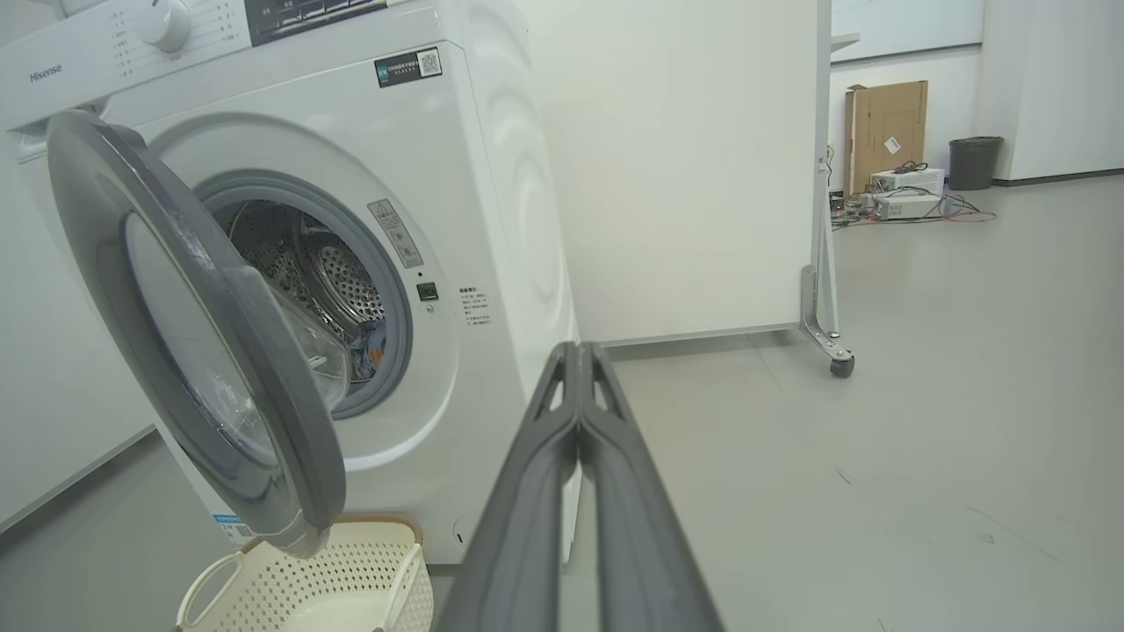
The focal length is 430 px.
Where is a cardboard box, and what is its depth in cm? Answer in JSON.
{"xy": [887, 123], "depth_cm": 270.7}
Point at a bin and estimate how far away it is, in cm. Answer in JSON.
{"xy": [973, 162], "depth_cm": 264.4}
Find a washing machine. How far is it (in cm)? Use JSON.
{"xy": [492, 219], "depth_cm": 46.6}
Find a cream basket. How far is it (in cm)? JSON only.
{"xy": [351, 579], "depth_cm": 66.7}
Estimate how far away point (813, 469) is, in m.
0.765
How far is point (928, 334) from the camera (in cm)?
110.7
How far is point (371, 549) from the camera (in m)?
0.649
